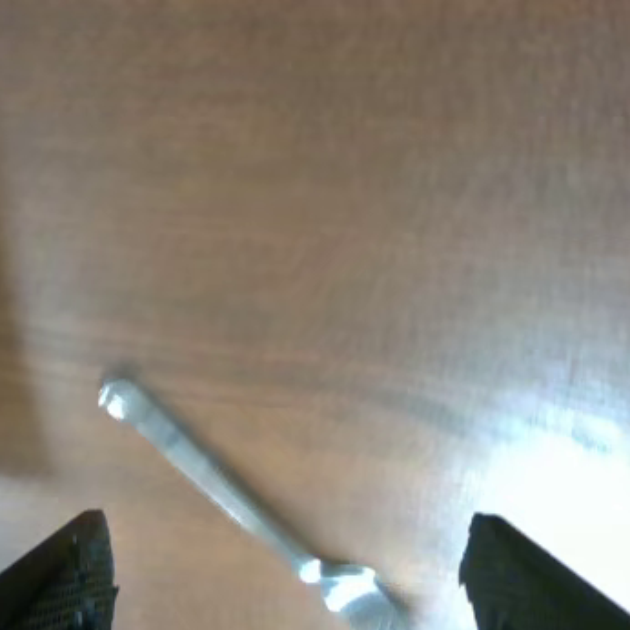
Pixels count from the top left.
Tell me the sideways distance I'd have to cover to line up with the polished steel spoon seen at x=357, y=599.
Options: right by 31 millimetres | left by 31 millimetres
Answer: right by 31 millimetres
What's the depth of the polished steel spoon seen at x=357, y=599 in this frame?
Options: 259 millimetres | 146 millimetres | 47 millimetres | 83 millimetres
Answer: 259 millimetres
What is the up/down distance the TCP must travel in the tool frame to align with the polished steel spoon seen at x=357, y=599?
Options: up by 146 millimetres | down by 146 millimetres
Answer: down by 146 millimetres
